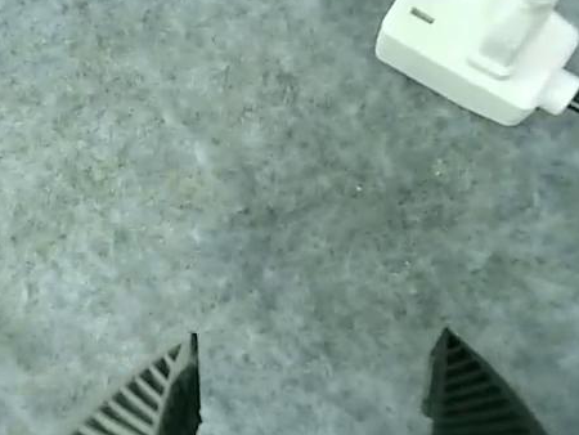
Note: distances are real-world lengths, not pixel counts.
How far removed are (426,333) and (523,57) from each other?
82 millimetres

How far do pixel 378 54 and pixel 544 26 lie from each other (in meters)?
0.046

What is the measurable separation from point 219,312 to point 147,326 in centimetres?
2.5

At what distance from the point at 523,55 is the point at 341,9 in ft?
0.199

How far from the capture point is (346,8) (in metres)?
0.195

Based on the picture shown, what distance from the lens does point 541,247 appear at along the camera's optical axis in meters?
0.176

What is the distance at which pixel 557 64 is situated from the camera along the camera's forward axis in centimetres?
16.7

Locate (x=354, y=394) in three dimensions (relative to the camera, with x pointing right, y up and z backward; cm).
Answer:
(2.0, -5.4, -17.5)

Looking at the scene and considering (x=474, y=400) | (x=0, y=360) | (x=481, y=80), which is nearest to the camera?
(x=474, y=400)

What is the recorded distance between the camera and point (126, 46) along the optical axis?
20.3cm

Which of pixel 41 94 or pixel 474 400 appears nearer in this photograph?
pixel 474 400

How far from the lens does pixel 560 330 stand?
0.172 m

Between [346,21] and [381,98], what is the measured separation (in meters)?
0.029

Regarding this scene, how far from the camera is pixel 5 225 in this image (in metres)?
0.198

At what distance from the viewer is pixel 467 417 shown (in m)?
0.099

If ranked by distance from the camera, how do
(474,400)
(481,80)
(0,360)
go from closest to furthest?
(474,400), (481,80), (0,360)

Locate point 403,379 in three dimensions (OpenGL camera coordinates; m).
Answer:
(0.034, -0.049, -0.174)

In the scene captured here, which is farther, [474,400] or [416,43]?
[416,43]

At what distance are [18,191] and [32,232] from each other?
1.6cm

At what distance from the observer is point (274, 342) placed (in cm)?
18.1

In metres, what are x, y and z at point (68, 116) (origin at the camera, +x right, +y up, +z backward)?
(-0.077, 0.035, -0.201)

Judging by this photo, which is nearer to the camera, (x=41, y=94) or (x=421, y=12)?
(x=421, y=12)

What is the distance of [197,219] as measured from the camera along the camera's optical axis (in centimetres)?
19.0
